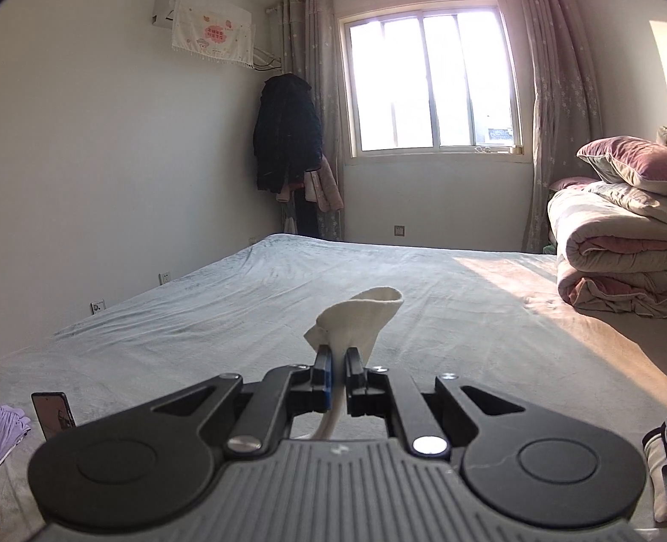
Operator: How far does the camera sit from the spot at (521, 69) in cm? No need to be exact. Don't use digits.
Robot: One hundred sixty-three centimetres.
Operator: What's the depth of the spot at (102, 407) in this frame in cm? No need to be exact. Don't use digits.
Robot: Forty-seven centimetres.
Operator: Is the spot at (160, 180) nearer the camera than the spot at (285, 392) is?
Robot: Nope.
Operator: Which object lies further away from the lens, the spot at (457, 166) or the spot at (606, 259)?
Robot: The spot at (457, 166).
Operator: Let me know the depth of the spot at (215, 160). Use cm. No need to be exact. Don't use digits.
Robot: Two hundred eight centimetres.
